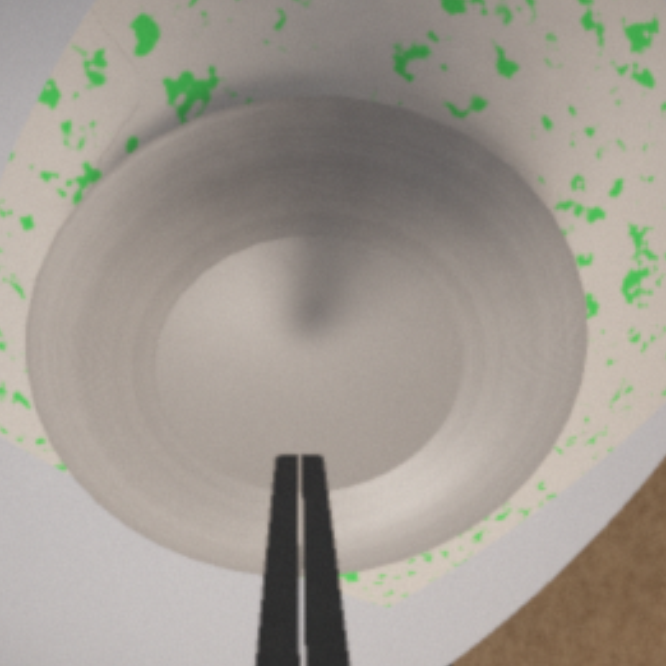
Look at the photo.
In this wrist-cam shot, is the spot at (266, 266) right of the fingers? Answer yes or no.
no

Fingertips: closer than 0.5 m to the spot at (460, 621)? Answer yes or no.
yes

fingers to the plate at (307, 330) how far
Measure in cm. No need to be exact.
5

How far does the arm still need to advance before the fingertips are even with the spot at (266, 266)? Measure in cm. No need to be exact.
5

